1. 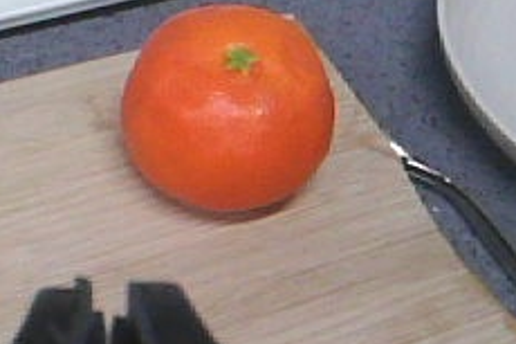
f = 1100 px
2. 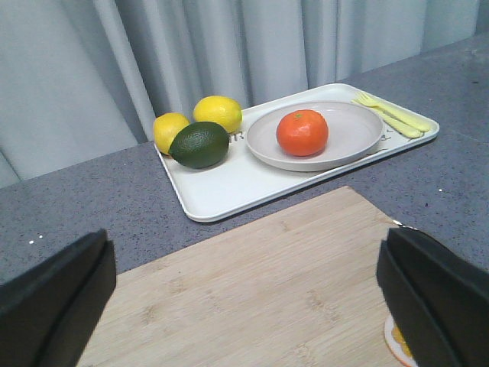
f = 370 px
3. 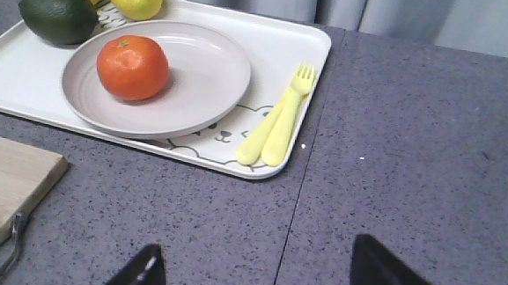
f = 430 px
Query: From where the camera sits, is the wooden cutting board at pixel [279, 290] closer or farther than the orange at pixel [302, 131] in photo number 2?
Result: Closer.
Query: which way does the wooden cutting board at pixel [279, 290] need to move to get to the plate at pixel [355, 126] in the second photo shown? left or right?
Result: Right.
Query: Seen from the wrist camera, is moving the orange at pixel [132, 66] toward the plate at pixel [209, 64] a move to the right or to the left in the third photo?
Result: Right.
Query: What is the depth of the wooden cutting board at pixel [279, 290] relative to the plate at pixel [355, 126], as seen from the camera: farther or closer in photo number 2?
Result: Closer.
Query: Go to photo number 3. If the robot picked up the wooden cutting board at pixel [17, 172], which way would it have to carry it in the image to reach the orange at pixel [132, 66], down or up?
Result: Up.
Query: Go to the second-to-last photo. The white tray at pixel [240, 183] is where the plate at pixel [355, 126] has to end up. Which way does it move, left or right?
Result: Left.
